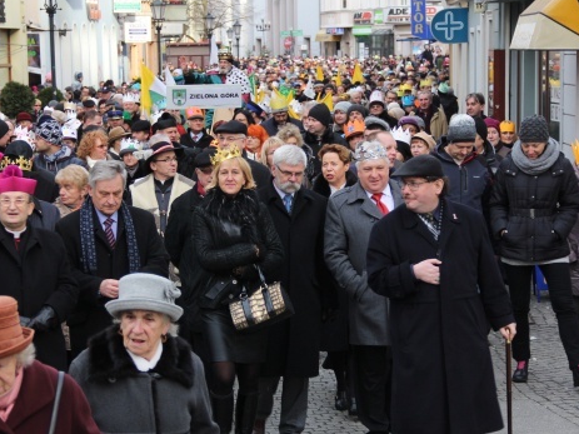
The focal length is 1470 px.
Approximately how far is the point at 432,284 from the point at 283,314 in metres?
1.29

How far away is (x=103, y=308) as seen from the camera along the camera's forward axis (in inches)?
316

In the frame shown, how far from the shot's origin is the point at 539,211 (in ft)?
34.0

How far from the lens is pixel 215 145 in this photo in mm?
12864

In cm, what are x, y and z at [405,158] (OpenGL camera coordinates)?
(98, 49, -1238)

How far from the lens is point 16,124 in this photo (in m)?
19.1

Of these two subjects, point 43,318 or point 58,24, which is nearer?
point 43,318

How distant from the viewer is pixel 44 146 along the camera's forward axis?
13.1 meters

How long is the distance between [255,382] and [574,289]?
13.0ft

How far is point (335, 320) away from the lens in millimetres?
8994

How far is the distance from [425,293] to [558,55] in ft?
50.8

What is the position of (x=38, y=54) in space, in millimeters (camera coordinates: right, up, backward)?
(-8123, 5255, -47219)

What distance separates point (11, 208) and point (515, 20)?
2037 cm

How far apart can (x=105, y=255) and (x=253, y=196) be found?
34.9 inches

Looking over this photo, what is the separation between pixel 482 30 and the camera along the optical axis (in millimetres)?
32668

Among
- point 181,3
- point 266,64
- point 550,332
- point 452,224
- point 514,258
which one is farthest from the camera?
point 266,64

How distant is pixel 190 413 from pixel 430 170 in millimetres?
2261

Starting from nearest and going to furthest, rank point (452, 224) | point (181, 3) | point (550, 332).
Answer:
point (452, 224)
point (550, 332)
point (181, 3)

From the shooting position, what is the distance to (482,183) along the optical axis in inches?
433

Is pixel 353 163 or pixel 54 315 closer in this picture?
pixel 54 315

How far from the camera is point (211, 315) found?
809 cm

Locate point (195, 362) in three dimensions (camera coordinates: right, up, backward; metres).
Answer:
(-0.35, -0.53, -5.40)

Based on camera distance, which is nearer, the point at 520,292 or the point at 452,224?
the point at 452,224
